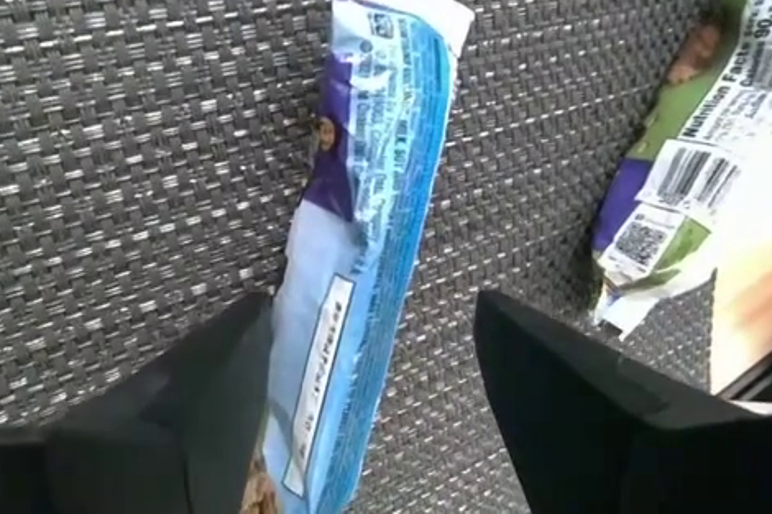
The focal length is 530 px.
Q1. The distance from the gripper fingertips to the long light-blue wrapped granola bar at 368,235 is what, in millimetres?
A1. ~19 mm.

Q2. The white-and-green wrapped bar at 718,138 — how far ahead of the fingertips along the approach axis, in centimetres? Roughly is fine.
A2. ~5 cm.

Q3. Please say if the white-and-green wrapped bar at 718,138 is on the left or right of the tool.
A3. Right.

